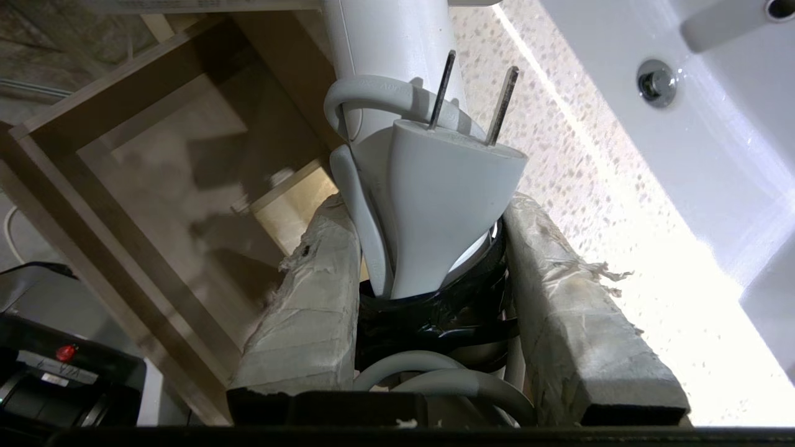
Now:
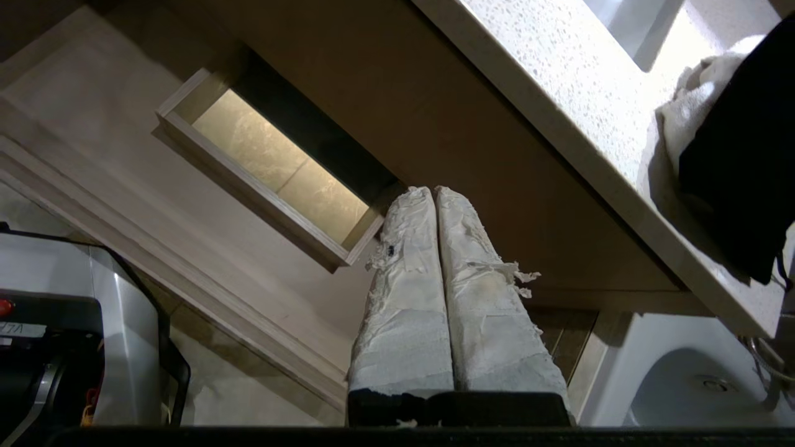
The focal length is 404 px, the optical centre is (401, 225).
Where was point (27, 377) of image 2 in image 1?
[74, 413]
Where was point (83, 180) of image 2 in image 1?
[160, 245]
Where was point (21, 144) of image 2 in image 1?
[117, 203]
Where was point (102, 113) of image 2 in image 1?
[190, 185]
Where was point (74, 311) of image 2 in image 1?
[122, 368]
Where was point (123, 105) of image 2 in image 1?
[211, 179]
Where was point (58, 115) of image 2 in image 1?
[153, 181]
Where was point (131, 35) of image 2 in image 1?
[236, 110]
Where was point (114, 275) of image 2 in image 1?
hidden
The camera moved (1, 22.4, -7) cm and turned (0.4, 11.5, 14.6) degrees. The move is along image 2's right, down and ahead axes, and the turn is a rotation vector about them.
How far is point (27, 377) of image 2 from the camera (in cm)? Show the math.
Match in image 1: (74, 413)
Lens distortion: small
Corrected for the turn = (74, 413) rotated by (-0.4, -11.5, -14.6) degrees = (-12, 559)
Shift in y = 559 - 377 = 182 px
Pixels from centre = 559 - 225 = 334 px
Depth = (focal length · move down - pixels from centre · move ahead) / shift = (404 · 22.4 - 334 · (-7)) / 182 = (9049.6 - (-2338)) / 182 = 11387.6 / 182 = 62.6 cm
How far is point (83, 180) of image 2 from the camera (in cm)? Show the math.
Match in image 1: (160, 245)
Lens distortion: small
Corrected for the turn = (160, 245) rotated by (-0.4, -11.5, -14.6) degrees = (50, 332)
Shift in y = 332 - 180 = 152 px
Pixels from centre = 332 - 225 = 107 px
Depth = (focal length · move down - pixels from centre · move ahead) / shift = (404 · 22.4 - 107 · (-7)) / 152 = (9049.6 - (-749)) / 152 = 9798.6 / 152 = 64.5 cm
